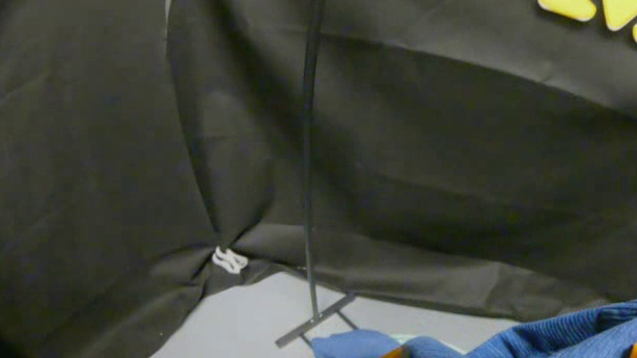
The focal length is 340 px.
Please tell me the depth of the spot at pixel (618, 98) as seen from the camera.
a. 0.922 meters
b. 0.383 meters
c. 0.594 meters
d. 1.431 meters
b

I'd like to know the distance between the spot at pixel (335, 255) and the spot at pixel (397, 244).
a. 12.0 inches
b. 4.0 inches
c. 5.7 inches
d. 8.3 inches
d

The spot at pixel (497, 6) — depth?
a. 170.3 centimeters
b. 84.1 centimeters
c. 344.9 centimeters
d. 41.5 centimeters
d

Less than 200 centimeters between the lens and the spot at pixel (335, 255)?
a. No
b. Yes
b

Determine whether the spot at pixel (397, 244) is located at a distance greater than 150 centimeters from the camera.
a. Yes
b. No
b

